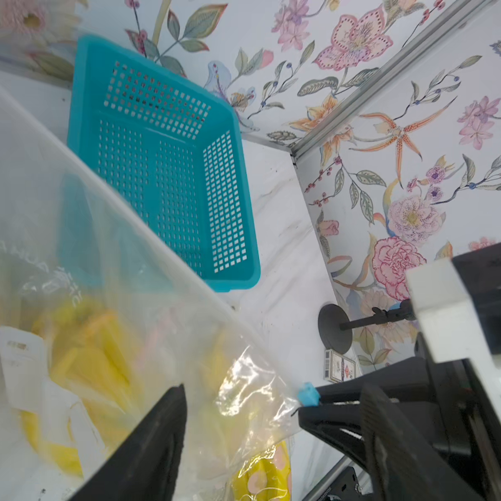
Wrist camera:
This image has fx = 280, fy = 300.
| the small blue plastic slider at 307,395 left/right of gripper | right |
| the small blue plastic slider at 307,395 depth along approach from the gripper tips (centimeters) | 5 |
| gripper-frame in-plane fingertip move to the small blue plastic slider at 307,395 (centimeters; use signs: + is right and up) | 2, -7 |
